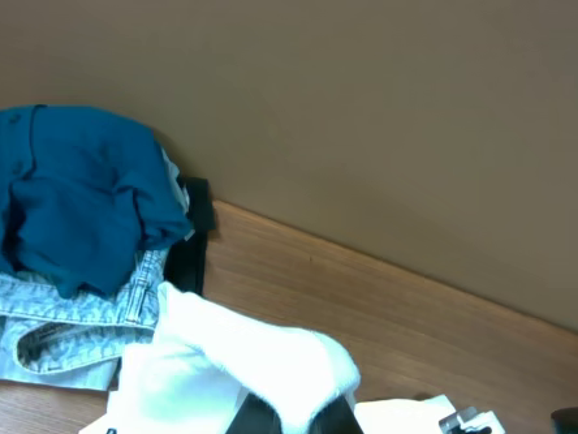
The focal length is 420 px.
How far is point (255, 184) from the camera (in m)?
0.572
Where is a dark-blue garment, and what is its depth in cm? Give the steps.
Pixel: (57, 201)
Edges: (34, 270), (98, 109)
Apparent size = √((98 - 34)² + (270 - 109)²) = 173 px
True size ≈ 18.3 cm
Depth = focal length × true size / apparent size = 420 × 18.3 / 173 = 44.4 cm
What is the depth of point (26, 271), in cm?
41.1
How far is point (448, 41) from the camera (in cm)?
35.9
